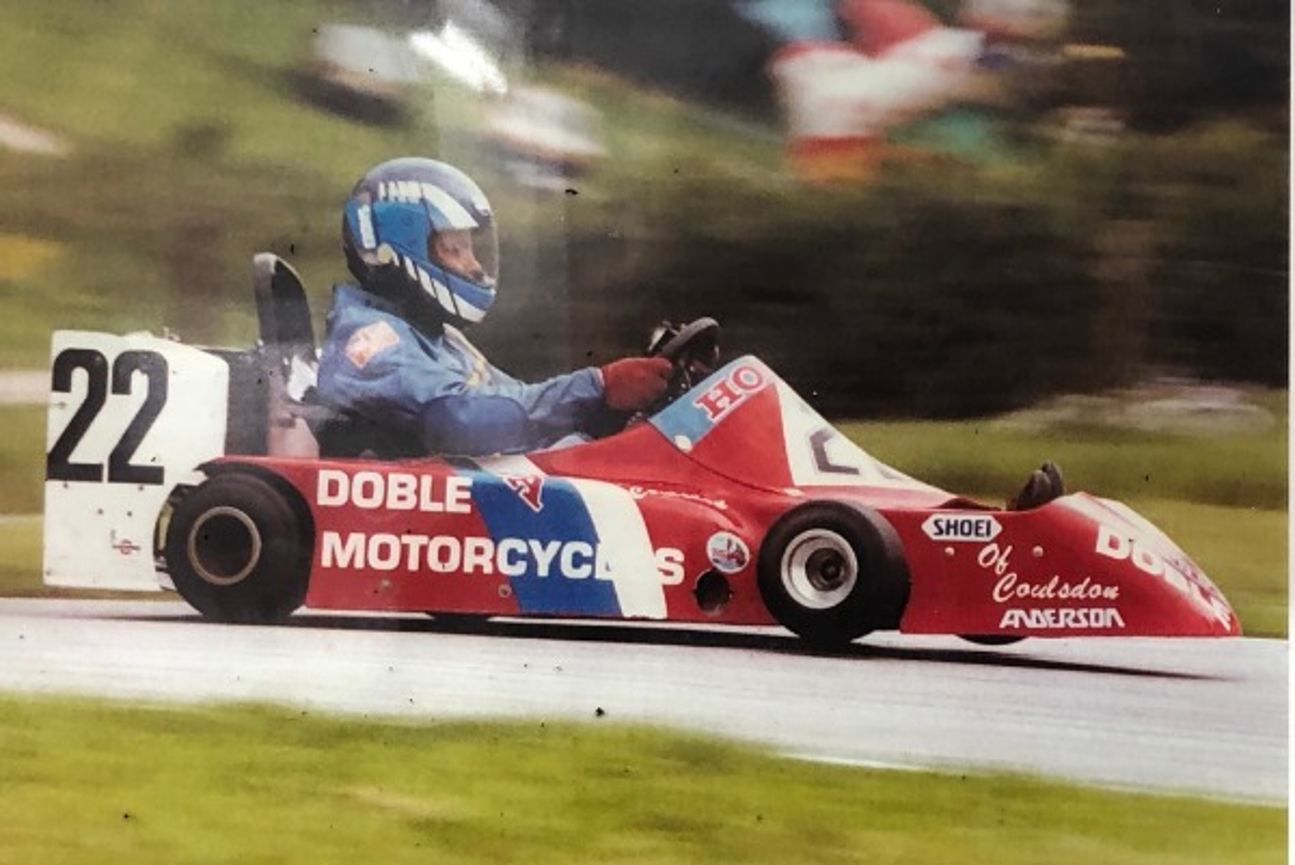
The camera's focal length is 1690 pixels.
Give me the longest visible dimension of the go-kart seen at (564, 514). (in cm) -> About 203.7 cm
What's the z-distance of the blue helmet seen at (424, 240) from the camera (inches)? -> About 117.8 in
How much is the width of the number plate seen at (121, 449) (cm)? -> About 27.9 cm
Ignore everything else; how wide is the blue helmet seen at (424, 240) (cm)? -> About 26.7 cm
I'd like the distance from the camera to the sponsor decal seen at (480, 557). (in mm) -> About 2943 mm
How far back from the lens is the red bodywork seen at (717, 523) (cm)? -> About 293.9 cm
